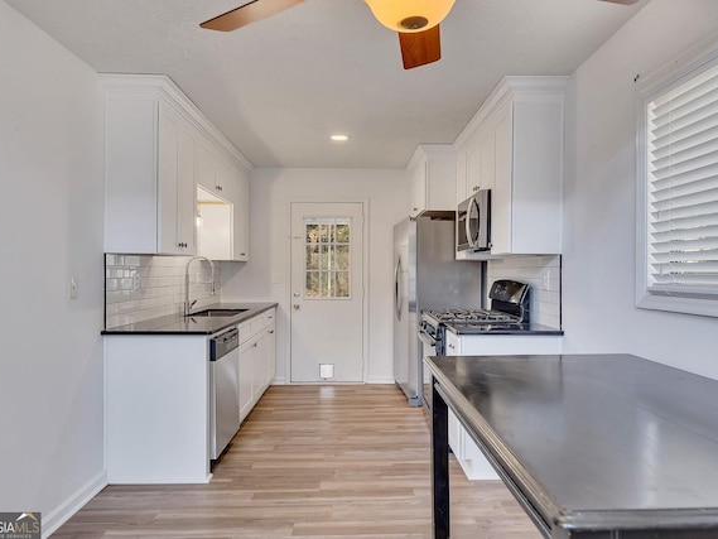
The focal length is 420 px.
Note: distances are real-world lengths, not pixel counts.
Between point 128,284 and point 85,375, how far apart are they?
0.69 metres

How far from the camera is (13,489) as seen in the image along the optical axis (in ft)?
6.23

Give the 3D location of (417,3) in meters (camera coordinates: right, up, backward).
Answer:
(0.17, 0.78, -1.24)

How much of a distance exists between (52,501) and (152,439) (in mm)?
545

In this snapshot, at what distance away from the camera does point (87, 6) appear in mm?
1881

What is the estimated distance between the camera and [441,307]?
3.88 m

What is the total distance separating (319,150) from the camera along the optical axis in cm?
418

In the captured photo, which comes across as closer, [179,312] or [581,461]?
[581,461]

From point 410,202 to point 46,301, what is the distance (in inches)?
140

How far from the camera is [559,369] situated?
5.16ft

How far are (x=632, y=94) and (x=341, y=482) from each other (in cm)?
261

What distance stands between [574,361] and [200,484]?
224cm

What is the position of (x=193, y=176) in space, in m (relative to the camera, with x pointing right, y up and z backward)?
(-1.25, 0.71, -3.24)

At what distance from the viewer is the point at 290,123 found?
336 centimetres

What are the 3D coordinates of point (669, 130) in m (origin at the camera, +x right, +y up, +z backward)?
(1.26, 0.56, -1.71)

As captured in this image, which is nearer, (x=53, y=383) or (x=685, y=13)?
(x=685, y=13)

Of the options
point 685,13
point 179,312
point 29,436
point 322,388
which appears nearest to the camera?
point 685,13

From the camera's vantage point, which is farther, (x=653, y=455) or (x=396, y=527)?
(x=396, y=527)

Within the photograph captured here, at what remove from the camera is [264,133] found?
3626 mm

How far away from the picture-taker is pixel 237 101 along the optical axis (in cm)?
294

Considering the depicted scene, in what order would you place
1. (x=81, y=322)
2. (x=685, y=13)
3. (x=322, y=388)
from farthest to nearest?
(x=322, y=388)
(x=81, y=322)
(x=685, y=13)

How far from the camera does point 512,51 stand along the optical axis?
2219mm

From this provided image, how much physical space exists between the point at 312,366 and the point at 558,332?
2.99 metres
